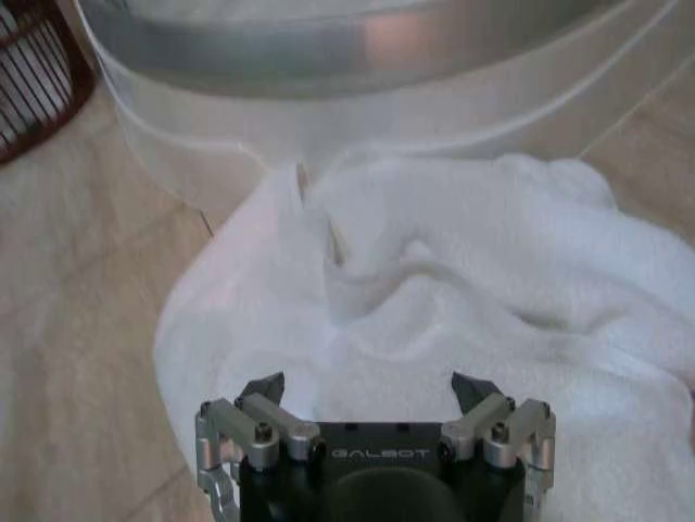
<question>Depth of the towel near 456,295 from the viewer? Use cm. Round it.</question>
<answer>about 27 cm</answer>
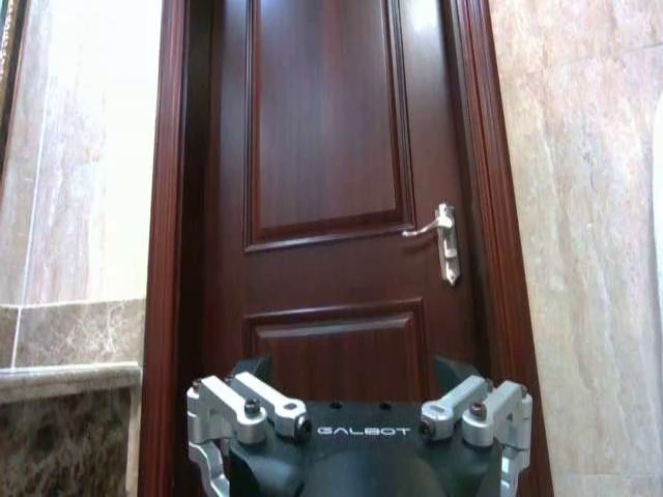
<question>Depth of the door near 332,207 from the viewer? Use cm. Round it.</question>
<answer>about 88 cm</answer>
